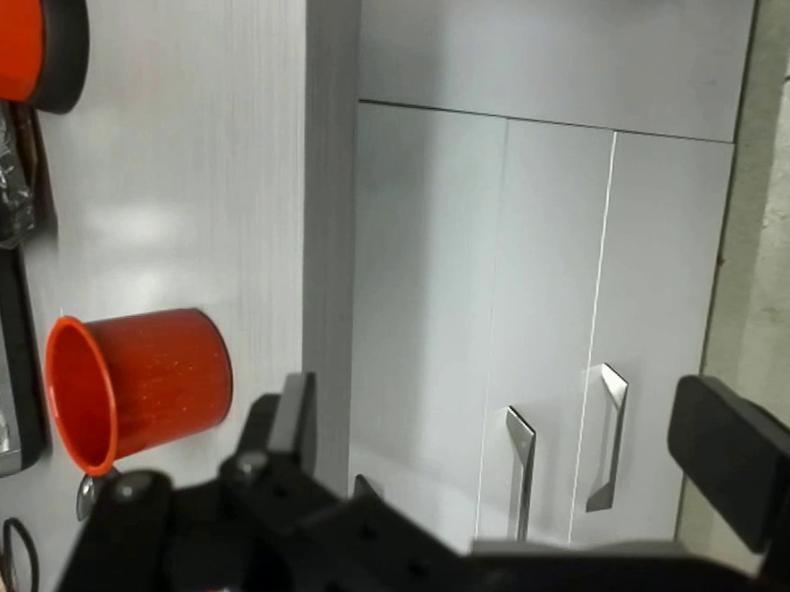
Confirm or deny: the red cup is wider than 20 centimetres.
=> nope
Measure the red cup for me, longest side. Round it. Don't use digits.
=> eleven centimetres
